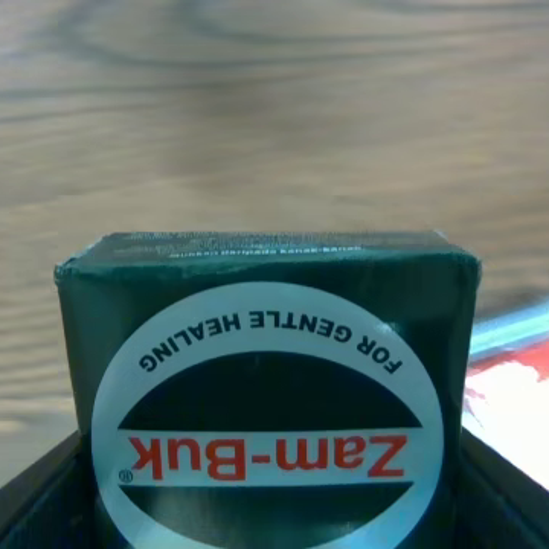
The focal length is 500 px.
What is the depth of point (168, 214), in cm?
32.6
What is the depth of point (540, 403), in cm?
27.7
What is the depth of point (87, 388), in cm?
7.2
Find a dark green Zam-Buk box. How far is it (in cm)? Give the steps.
Position in the image: (269, 345)
Endpoints: (73, 391), (461, 391)
Apparent size = 461 − 73 = 388 px
Actual size ≈ 5.7 cm
Distance from the camera = focal length × actual size / apparent size = 500 × 5.7 / 388 = 7.3 cm
